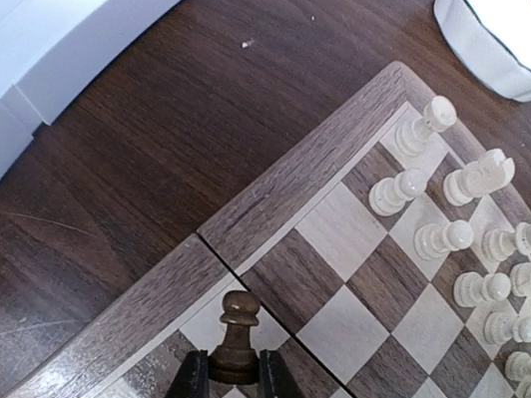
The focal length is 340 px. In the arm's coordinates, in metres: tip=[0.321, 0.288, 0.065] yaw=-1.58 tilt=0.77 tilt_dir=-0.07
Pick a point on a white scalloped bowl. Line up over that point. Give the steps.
White scalloped bowl: pixel (487, 12)
Where the gripper would land: (233, 368)
Offset right in the image ≈ 0.199 m
Offset up in the image ≈ 0.203 m
Image right, in the arm's axes = (cos(yaw), sin(yaw)) = (cos(-1.58), sin(-1.58)) = (-0.009, -1.000)
Image up, in the arm's axes = (-sin(yaw), cos(yaw)) = (1.000, -0.009)
Move = offset right × image right + offset up × image up = 0.199 × (-0.009, -1.000) + 0.203 × (1.000, -0.009) = (0.201, -0.201) m
New position = tip + move = (0.321, 0.288) + (0.201, -0.201) = (0.522, 0.087) m
Length of the move = √(0.201² + (-0.201)²) = 0.284 m
Already lined up (within 0.02 m)? 0.284 ≥ 0.02, so no
